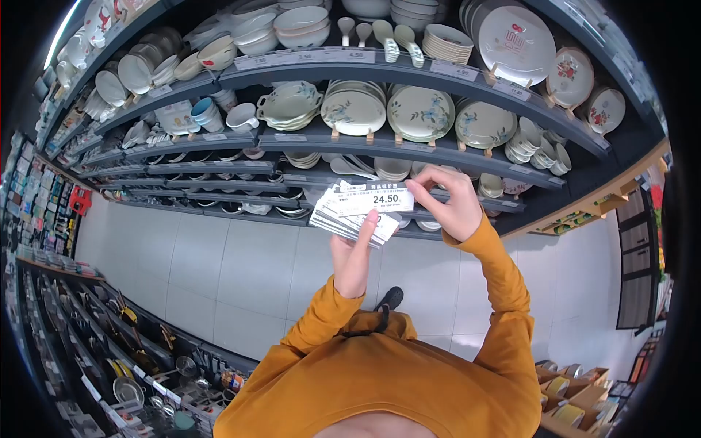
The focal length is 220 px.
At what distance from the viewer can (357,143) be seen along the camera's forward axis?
2.167 feet

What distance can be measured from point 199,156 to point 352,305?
1027 mm

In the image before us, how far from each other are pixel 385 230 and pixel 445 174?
10.8 cm

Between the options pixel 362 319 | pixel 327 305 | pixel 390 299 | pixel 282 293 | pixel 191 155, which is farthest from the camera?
pixel 282 293

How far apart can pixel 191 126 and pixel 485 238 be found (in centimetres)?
96.0

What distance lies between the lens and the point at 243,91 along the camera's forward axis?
2.449 ft

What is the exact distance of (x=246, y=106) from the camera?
0.64 meters

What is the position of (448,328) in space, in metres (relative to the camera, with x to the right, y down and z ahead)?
(0.804, 0.763, 1.356)

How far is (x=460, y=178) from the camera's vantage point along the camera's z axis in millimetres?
239

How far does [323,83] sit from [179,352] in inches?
80.10

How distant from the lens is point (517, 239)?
145.8 centimetres

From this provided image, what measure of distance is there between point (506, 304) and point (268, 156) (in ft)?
2.98

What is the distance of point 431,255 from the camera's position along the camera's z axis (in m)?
1.52

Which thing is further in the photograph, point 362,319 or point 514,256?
point 514,256

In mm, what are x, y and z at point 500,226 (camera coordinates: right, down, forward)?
(1078, 17, 1202)

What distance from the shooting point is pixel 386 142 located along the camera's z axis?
63.8 cm

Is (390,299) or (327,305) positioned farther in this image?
(390,299)

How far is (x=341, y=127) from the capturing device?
2.024 ft

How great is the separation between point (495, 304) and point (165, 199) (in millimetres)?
2206

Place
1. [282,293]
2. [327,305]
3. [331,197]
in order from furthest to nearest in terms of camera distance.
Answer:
[282,293] > [327,305] > [331,197]

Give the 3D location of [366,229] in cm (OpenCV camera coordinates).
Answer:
(3.6, 0.7, 27.8)

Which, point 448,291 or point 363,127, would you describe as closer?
point 363,127

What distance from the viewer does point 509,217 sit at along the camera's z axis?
115.3 centimetres
